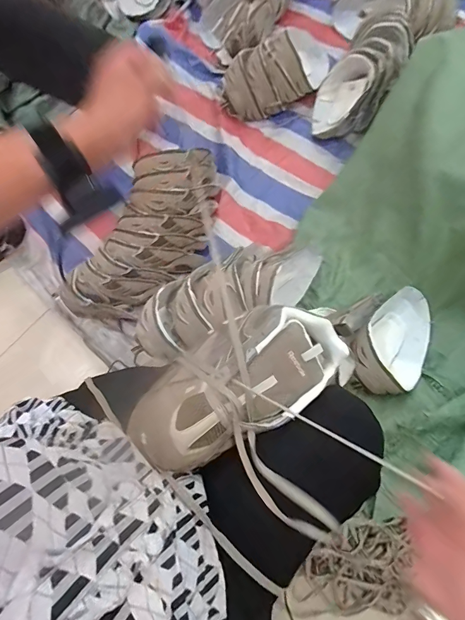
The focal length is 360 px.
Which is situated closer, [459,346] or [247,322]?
[247,322]

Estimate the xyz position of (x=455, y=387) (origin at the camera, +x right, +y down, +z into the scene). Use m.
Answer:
(0.449, 0.157, 0.729)

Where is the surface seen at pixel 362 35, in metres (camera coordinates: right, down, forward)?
(0.357, -0.755, 0.997)

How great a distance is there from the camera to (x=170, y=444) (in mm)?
370

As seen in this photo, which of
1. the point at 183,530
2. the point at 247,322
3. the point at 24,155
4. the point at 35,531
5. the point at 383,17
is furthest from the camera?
the point at 383,17

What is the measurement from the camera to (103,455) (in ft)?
1.20

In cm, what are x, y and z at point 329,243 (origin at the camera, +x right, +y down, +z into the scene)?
(23.5, -16.2, 88.0)

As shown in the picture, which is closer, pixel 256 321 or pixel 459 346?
pixel 256 321

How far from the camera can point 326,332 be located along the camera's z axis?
424mm

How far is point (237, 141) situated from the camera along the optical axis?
100.0 cm

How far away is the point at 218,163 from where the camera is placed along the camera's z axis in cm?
98.8

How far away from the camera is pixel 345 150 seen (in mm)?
1022

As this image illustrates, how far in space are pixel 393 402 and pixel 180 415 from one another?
539mm

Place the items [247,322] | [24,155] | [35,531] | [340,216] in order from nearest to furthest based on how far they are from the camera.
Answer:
[35,531], [24,155], [247,322], [340,216]

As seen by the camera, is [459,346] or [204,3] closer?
[459,346]

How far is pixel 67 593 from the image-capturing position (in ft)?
0.68

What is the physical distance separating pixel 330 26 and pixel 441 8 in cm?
32.4

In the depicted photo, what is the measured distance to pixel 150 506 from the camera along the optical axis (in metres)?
0.30

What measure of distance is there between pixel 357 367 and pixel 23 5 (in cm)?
106.4

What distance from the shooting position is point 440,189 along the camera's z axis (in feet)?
2.54

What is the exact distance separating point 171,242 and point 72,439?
1.703 ft

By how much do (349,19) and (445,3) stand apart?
0.26m

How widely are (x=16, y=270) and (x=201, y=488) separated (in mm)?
787
